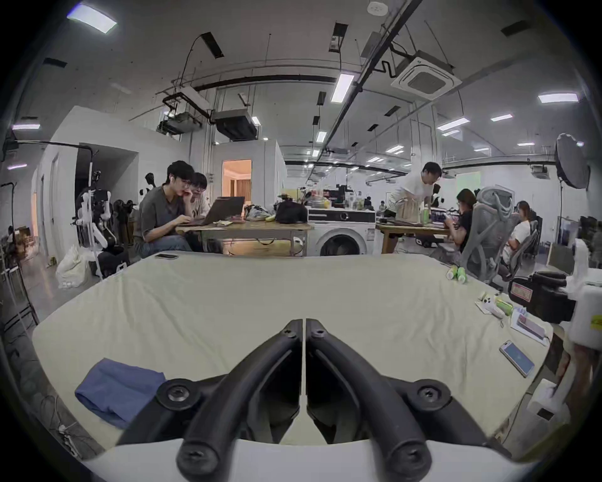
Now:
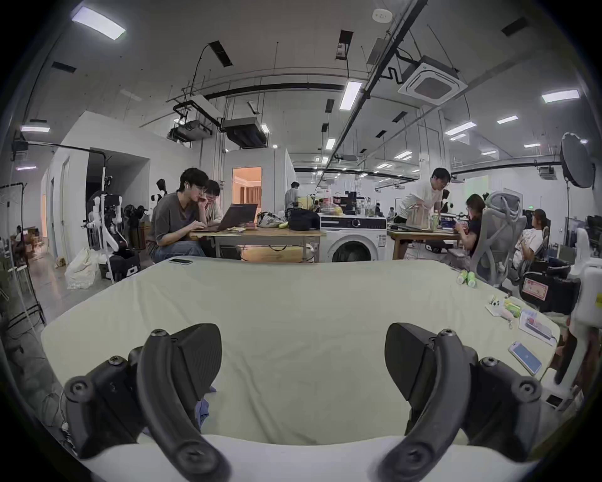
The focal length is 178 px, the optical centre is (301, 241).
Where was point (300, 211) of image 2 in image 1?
[288, 204]
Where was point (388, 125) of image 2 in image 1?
[380, 119]
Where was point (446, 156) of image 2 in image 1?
[438, 151]
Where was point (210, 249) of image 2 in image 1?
[197, 244]
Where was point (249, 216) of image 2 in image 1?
[236, 209]
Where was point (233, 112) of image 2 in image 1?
[223, 104]
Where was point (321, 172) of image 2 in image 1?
[312, 165]
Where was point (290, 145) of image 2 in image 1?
[280, 138]
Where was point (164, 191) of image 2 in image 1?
[152, 185]
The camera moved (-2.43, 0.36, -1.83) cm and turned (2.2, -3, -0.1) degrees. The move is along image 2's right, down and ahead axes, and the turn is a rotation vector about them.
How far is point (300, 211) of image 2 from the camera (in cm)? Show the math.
Same point in image 1: (288, 204)
Lens distortion: small
Without the rotation = (288, 204) rotated by (-2.2, 3, 0.1) degrees = (297, 211)
Disparity in x = 297 - 300 = -3 px, too small to triangulate
Depth ≈ 139.0 cm
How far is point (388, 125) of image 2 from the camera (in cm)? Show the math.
Same point in image 1: (380, 119)
Lens distortion: too large to triangulate
Depth ≈ 659.1 cm
